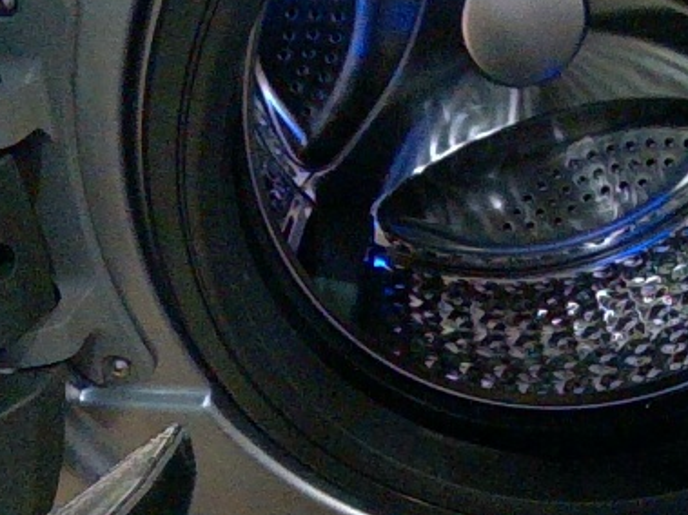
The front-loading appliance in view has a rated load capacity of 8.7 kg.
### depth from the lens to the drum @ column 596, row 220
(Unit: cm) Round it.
Around 72cm.

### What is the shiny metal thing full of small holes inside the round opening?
A washing machine drum

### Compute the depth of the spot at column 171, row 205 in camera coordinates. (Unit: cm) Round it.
Around 27cm.

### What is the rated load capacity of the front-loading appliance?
8.7 kg

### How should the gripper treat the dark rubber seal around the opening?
Gently, without snagging or tearing it

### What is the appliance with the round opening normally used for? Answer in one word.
Laundry

